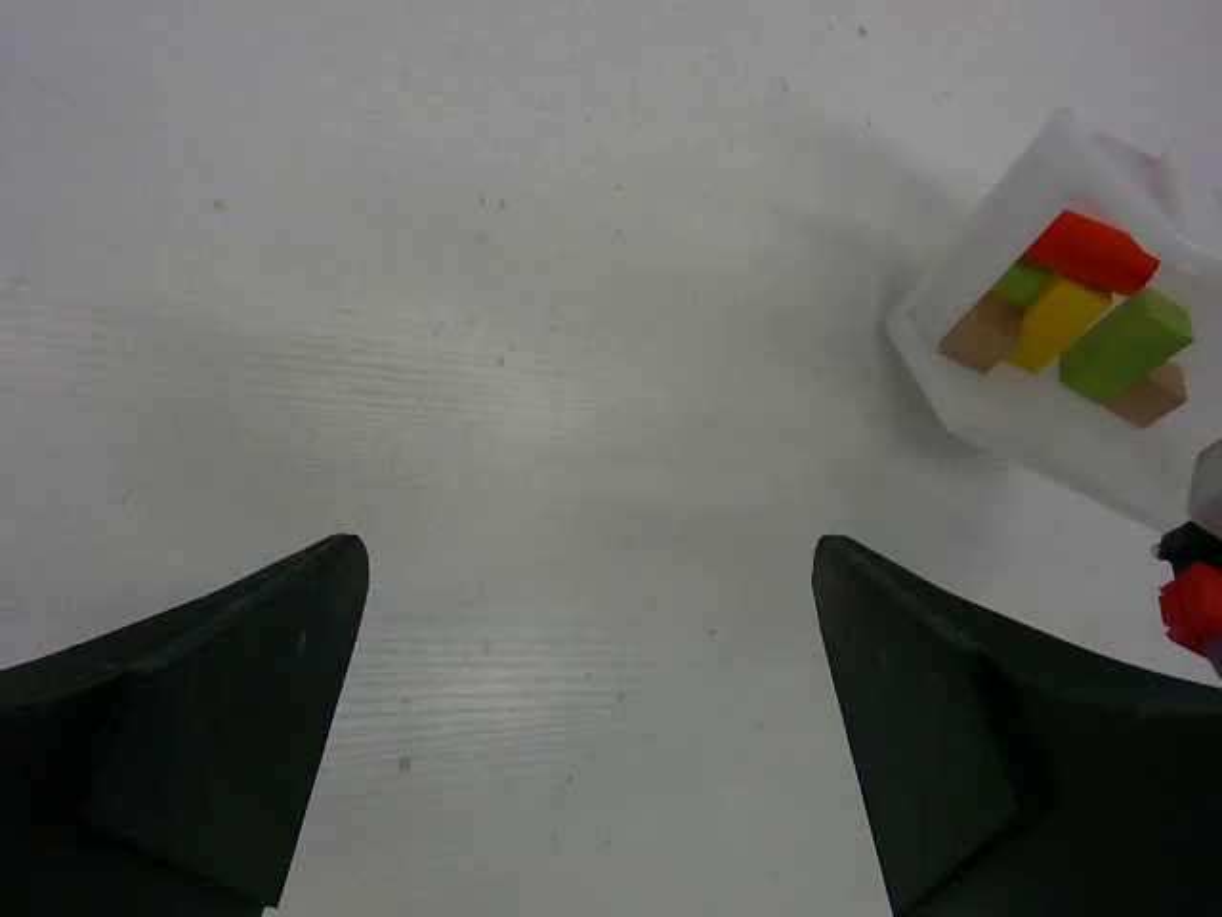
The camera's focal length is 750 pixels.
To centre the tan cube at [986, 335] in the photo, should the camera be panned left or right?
right
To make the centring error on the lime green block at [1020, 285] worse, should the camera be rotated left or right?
left
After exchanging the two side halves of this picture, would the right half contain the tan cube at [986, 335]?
no
